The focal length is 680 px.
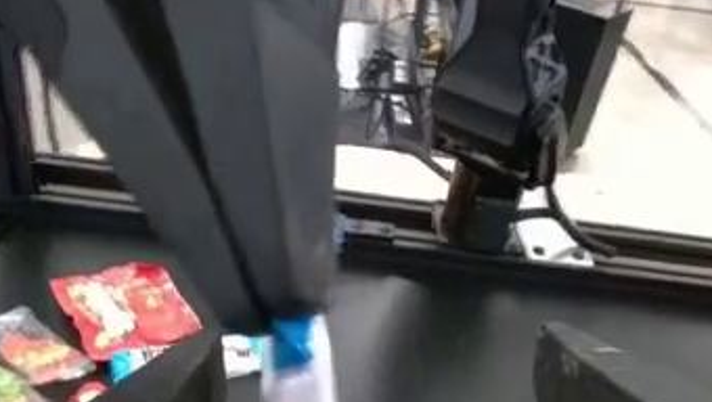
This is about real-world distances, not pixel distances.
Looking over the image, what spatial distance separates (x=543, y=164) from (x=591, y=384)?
402mm

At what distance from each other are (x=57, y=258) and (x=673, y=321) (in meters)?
0.45

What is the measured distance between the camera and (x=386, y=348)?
17.29 inches

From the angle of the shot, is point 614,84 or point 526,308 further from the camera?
point 614,84

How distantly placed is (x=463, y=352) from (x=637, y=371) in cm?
36.9

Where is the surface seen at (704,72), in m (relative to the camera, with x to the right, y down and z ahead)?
(1.796, -0.659, 3.686)

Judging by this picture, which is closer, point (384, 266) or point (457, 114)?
point (457, 114)

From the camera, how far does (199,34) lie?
75 mm

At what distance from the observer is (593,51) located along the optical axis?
2.37 m

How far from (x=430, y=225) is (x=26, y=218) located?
313 mm

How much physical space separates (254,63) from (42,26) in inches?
1.13

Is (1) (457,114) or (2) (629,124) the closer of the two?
(1) (457,114)

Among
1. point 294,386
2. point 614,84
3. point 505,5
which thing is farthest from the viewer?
point 614,84

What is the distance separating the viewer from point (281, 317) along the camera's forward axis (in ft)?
0.25

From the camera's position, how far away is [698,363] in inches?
18.48

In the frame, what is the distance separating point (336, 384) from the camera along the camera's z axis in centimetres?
40.5

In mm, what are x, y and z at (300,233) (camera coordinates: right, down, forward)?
(-6, 4, 76)

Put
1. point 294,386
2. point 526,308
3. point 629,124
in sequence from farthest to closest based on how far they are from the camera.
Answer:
point 629,124
point 526,308
point 294,386

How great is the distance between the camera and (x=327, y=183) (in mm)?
78

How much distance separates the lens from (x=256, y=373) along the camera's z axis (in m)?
0.40

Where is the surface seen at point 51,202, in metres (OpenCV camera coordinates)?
(-0.230, 0.001, 0.500)

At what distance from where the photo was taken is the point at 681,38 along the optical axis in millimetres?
4145

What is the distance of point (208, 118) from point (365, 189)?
1.696 feet
